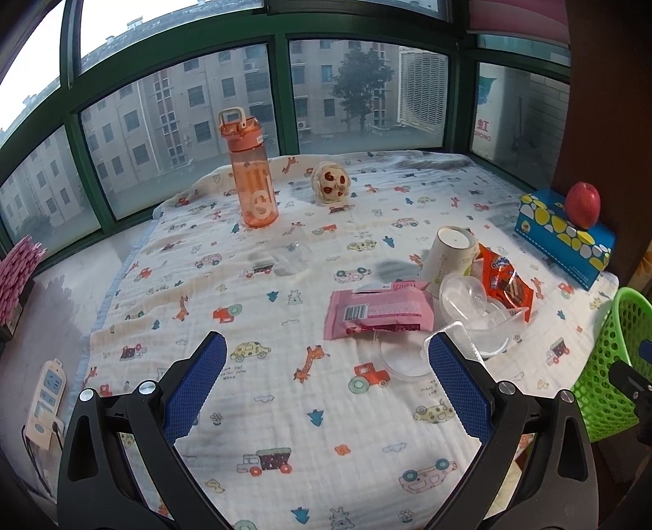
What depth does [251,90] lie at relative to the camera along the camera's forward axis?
52.0cm

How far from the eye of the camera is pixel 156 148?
51.9cm

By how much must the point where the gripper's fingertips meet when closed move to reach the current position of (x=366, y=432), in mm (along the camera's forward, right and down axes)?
(71, 37, 129)

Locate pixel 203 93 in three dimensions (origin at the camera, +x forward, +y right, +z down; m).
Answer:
(0.479, -0.322, -0.440)

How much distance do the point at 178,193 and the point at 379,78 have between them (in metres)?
0.686

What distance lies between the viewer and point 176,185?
23.99 inches

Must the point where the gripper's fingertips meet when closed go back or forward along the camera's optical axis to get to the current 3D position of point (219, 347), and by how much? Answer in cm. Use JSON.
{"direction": "back", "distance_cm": 2.9}

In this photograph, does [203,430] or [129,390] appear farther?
[129,390]

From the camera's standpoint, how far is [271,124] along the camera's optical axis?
0.600 meters

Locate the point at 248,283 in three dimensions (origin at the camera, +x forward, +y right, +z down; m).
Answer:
(0.371, -0.122, 0.030)

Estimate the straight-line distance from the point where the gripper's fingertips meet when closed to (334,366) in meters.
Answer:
0.154

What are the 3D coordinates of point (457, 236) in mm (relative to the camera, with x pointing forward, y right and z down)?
(298, 169, -35)

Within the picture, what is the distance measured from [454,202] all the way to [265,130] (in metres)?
0.523

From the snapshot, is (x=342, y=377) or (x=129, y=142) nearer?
(x=342, y=377)

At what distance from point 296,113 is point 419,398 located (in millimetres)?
691

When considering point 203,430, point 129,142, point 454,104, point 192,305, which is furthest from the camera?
point 454,104

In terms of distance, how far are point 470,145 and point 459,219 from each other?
554 mm

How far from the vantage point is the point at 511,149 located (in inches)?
33.08

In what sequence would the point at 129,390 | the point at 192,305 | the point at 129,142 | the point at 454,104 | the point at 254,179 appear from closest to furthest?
the point at 129,390, the point at 192,305, the point at 254,179, the point at 129,142, the point at 454,104

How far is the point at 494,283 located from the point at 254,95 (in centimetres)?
67.2

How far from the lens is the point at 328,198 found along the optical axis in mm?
531

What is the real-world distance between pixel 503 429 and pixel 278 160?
2.262ft

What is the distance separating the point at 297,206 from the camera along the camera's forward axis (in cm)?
54.0

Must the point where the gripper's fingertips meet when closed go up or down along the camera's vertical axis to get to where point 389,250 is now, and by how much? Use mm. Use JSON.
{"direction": "up", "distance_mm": 56}

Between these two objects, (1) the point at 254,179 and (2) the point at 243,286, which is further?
(1) the point at 254,179

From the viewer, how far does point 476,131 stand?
2.933 ft

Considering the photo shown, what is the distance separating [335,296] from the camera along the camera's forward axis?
342mm
